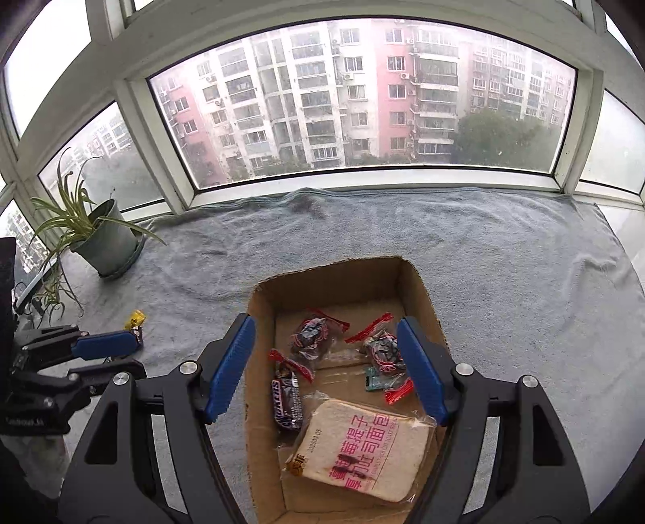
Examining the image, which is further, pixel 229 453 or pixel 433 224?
pixel 433 224

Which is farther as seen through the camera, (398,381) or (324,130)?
(324,130)

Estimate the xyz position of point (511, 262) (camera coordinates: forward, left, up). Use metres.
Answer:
(0.293, -0.280, -0.011)

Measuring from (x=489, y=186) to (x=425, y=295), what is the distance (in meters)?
0.341

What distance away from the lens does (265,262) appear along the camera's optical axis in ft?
1.183

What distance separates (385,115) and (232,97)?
0.265 metres

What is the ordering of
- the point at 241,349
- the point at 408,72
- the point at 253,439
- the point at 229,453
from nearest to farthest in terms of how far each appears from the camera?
the point at 241,349 → the point at 253,439 → the point at 229,453 → the point at 408,72

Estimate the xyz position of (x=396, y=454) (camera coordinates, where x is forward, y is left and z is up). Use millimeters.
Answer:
(145, -59, -160)

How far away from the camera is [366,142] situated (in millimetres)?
411

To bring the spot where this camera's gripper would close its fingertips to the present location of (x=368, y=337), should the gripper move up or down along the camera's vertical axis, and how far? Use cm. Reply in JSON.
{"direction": "down", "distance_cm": 4.7}

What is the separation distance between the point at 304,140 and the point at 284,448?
45.6 centimetres

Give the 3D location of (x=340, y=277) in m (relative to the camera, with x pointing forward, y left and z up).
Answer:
(0.268, -0.018, -0.025)

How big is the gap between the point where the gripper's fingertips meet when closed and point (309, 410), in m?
0.119

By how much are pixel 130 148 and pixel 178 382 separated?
1.904 feet

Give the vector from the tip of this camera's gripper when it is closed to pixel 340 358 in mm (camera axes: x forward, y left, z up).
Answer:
(120, -17, -75)

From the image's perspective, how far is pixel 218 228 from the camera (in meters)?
0.432

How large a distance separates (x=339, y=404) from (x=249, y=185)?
429mm

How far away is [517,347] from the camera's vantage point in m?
0.215

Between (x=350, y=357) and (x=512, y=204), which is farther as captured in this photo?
(x=512, y=204)

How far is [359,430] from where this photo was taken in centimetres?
16.2

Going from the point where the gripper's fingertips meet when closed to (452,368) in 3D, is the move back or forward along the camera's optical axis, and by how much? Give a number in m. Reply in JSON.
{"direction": "back", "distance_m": 0.056}

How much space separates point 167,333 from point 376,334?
29.0cm

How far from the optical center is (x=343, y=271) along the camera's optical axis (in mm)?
263

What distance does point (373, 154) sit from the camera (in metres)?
0.427

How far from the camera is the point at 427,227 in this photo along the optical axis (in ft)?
1.185

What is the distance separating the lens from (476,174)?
41.3 centimetres

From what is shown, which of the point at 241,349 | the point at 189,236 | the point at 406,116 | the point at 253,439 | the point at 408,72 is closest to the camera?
the point at 241,349
